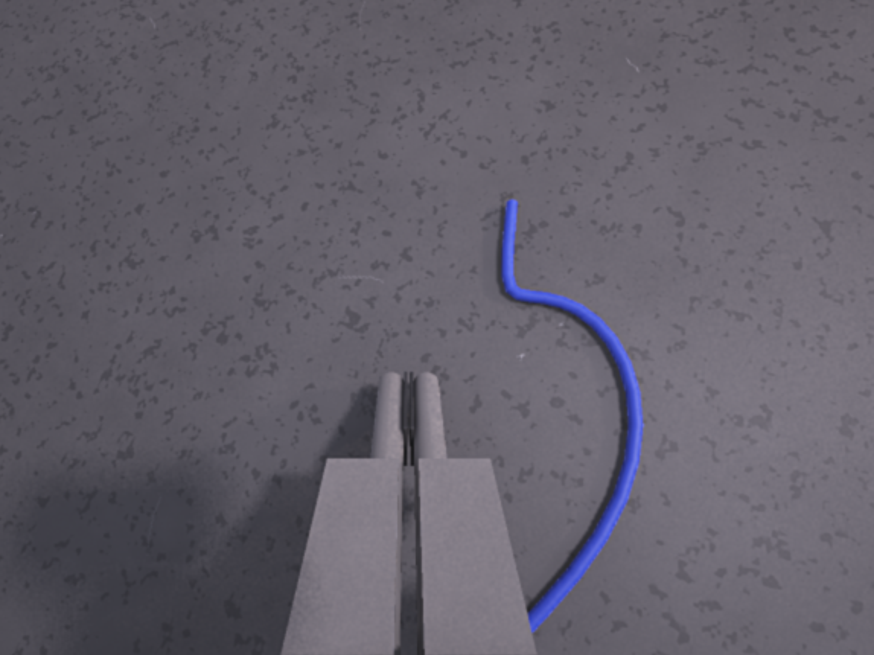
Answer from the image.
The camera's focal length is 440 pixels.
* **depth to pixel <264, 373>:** 18.9 cm
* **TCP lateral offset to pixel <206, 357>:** Left: 8.9 cm
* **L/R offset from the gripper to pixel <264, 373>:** Left: 6.1 cm
